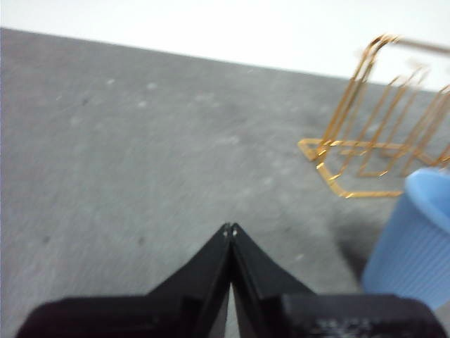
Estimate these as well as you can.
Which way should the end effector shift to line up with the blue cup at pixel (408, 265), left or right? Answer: Right for the blue cup at pixel (408, 265).
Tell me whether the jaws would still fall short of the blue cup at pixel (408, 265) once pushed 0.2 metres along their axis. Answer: No
